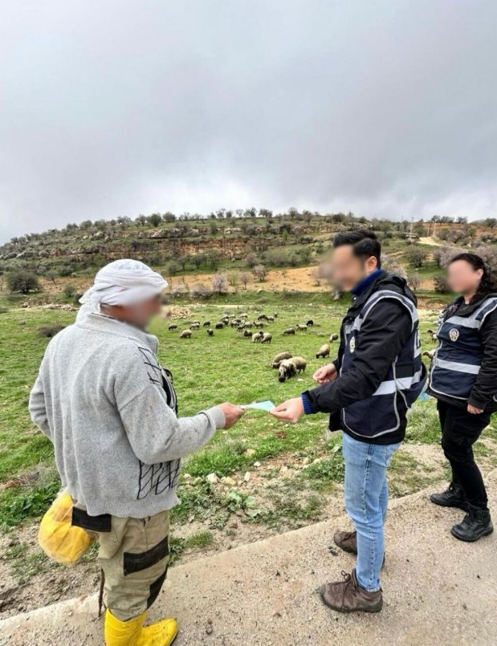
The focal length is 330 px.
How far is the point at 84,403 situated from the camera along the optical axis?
1.57 metres

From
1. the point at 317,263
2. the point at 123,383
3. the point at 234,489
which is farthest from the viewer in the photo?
the point at 234,489

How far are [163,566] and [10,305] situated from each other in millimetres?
51246

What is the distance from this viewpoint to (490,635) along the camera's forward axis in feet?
6.78

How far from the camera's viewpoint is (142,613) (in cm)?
195

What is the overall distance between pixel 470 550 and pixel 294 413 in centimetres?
222

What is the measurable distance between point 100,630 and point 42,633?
362 millimetres

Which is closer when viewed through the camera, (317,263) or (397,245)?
(317,263)

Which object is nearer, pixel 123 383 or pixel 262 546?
pixel 123 383

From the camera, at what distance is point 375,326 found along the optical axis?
76.0 inches

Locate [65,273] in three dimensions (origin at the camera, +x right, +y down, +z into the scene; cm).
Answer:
(-3509, -959, 6397)

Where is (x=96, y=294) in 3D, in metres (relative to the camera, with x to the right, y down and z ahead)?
(-0.75, -0.14, 1.64)

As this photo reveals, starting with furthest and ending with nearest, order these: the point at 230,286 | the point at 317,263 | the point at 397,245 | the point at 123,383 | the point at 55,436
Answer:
1. the point at 397,245
2. the point at 230,286
3. the point at 317,263
4. the point at 55,436
5. the point at 123,383

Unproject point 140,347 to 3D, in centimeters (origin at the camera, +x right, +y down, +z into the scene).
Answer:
(-52, 12, 159)

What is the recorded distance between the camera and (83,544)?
1988 millimetres

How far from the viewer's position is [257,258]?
66516mm

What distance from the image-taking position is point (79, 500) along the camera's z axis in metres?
1.80

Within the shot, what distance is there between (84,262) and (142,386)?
80102 mm

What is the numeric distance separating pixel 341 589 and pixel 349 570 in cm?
28

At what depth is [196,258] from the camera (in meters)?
70.5

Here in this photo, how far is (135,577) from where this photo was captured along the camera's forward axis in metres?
1.90

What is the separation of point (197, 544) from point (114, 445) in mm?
1925

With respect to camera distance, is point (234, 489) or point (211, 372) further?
point (211, 372)
